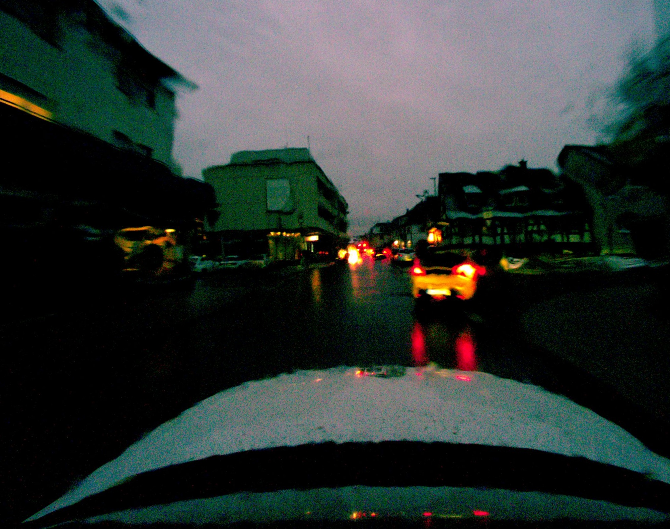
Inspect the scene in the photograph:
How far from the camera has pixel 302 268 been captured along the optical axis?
90.3 feet

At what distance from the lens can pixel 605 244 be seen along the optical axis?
2336cm

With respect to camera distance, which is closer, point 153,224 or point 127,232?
point 127,232

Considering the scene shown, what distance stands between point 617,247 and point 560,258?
181 inches

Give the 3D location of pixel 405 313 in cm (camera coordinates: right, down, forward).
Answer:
(169, 115, 755)

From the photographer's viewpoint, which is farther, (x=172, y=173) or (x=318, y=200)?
(x=318, y=200)

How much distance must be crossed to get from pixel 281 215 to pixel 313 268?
1197 cm

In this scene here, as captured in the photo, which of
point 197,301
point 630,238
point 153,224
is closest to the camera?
point 197,301

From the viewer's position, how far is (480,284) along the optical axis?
745 centimetres

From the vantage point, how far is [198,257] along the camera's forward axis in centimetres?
1486

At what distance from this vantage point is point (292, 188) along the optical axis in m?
36.9

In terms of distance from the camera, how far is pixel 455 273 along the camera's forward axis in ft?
23.6

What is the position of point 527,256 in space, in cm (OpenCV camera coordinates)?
(1548, -56, 2413)

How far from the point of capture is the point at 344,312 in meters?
7.77

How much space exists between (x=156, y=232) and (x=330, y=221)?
40323 mm

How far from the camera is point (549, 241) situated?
2447 cm

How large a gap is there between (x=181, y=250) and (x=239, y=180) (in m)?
25.5

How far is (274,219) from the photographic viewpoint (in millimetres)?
37352

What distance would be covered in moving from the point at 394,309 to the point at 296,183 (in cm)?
3132

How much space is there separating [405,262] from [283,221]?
16417 mm

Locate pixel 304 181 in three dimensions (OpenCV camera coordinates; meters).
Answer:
(-3.33, -9.27, 36.74)

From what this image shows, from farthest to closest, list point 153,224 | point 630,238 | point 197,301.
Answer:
point 630,238 → point 153,224 → point 197,301

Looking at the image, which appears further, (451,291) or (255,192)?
(255,192)
